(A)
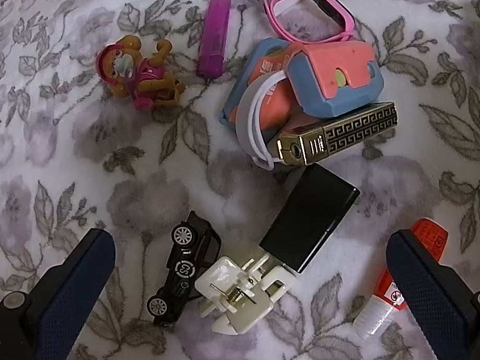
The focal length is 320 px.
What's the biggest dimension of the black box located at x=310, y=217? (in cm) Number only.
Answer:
5.0
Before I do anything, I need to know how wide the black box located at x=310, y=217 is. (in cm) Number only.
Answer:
2.7
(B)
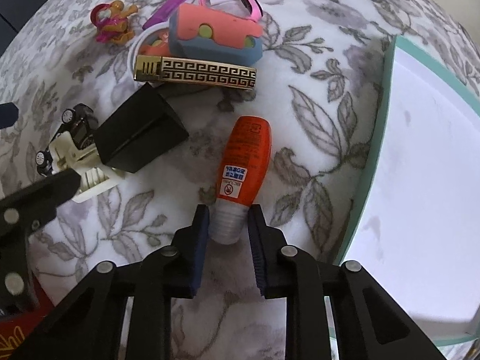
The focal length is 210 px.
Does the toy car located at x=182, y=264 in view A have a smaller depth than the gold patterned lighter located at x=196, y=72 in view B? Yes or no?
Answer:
No.
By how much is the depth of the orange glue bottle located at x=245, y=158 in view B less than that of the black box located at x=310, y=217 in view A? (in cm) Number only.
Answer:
3.4
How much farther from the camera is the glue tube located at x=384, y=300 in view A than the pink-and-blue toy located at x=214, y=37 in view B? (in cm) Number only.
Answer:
2.1
